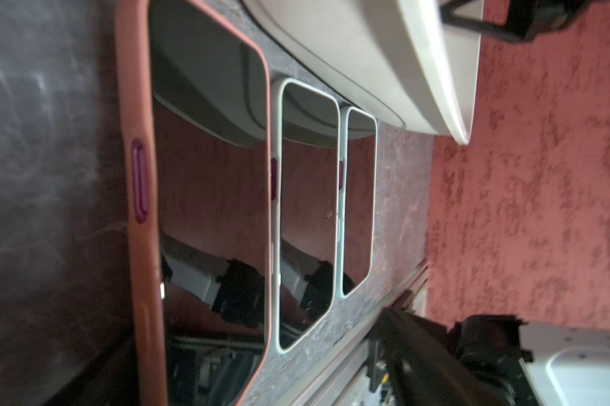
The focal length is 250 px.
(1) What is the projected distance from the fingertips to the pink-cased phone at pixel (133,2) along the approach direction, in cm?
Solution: Looks like 2.3 centimetres.
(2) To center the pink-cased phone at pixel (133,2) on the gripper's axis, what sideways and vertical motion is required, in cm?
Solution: Move 3.9 centimetres to the left and 9.8 centimetres up.
